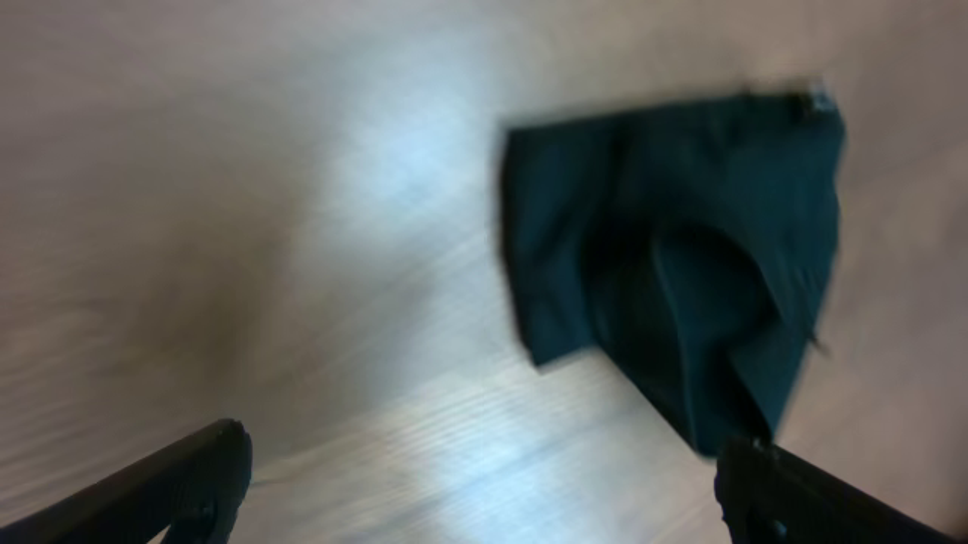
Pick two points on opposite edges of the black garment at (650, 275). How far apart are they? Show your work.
Real span ≈ 21.0 cm
Edge pixels: (508, 275), (828, 275)
Apparent span = 828 - 508 = 320 px
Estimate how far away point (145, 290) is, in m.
0.27
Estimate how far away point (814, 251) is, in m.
0.31
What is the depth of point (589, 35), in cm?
31.3
